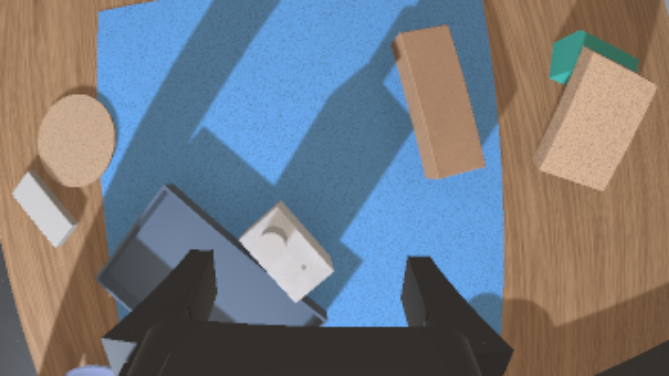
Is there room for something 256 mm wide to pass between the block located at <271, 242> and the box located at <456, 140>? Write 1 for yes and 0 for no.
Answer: 0
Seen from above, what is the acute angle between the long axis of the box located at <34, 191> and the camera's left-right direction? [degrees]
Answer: 45°
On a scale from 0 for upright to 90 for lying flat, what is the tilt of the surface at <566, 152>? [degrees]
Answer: 59°
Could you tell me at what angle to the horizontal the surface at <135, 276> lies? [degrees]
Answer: 0°
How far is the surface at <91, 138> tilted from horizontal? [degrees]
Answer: 0°
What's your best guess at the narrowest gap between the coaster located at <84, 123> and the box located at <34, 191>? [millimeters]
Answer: 13 mm
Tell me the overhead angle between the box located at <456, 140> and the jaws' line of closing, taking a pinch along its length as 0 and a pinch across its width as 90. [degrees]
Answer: 74°
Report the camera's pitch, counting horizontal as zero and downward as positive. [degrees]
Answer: 85°
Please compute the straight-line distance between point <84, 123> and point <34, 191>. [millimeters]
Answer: 97 mm
